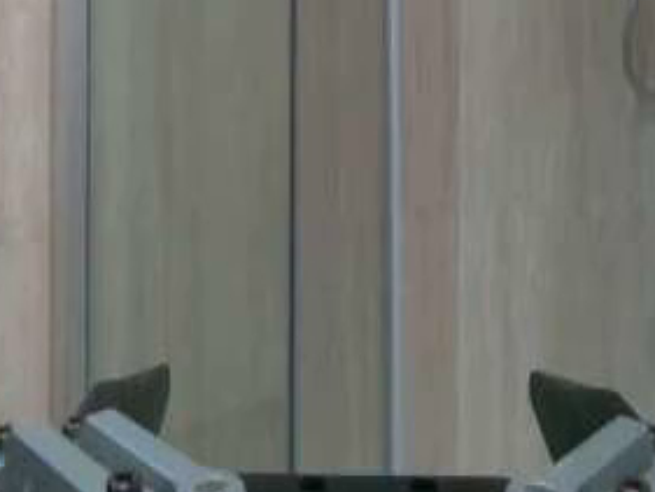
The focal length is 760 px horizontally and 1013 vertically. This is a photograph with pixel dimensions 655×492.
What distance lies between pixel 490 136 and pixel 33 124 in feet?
2.815

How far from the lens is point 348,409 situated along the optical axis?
25.60 inches

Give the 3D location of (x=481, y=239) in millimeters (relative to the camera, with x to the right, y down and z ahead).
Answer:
(289, -14, 1457)

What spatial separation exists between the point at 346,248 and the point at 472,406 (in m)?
0.910

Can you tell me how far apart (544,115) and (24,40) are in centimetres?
89.2

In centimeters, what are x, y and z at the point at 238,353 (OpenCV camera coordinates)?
(-8.3, 7.3, 72.1)

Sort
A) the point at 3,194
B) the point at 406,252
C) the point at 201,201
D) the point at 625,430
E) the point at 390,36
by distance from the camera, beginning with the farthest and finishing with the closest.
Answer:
the point at 406,252
the point at 3,194
the point at 201,201
the point at 390,36
the point at 625,430

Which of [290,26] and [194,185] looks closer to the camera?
[290,26]

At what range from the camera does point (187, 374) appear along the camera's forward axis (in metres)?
0.774

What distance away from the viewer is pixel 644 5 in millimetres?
1243

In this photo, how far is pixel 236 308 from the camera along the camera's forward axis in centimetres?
71.9

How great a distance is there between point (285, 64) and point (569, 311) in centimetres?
85.1

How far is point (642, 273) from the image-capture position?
126.6 centimetres

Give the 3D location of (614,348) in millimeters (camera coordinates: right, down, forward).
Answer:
(476, 124, 1300)

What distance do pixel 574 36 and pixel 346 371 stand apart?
867 mm

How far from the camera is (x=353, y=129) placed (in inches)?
25.10

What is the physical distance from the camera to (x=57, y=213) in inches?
35.15

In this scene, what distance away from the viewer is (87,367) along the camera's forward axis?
2.951 ft

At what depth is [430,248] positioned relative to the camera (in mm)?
1454

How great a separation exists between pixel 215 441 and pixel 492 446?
83.9 centimetres

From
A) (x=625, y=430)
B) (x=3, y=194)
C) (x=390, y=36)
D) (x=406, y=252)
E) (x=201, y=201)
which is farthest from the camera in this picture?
(x=406, y=252)

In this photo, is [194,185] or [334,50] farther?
[194,185]

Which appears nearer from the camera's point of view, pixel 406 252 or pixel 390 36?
pixel 390 36
